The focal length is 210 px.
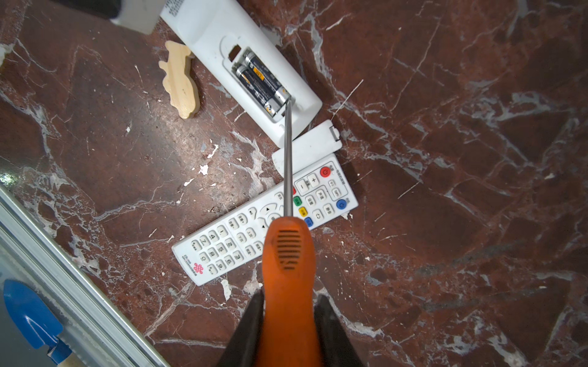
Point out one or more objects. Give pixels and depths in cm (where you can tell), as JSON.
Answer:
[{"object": "white button-up remote", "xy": [222, 242], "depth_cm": 20.0}, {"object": "orange-handled screwdriver", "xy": [288, 251]}, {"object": "flat white rectangular cover", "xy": [307, 147], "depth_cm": 18.0}, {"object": "white face-down remote control", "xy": [204, 31], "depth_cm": 15.5}, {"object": "red knot logo", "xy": [198, 268], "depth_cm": 20.9}]

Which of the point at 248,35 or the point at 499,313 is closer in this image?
the point at 248,35

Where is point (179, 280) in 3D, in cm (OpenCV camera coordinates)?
(-12.7, 10.6, 24.6)

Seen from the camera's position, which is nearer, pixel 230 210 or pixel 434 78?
pixel 434 78

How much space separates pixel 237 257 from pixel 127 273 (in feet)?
0.527

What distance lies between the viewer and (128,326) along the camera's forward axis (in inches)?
10.91

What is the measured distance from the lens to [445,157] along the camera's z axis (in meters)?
0.175

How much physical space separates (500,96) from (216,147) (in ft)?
0.775

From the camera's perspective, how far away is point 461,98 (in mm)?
163

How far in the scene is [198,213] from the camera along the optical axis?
0.719 feet

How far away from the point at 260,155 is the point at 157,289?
206 mm

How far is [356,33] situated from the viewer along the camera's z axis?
160 mm

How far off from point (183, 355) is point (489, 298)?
363 mm

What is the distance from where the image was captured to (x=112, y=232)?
24.0cm

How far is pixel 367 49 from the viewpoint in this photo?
0.162 m

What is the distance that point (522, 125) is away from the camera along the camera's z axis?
162 mm

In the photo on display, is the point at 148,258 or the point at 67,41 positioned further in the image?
the point at 148,258

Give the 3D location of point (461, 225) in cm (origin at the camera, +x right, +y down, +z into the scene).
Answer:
(16.0, 3.5, 18.8)
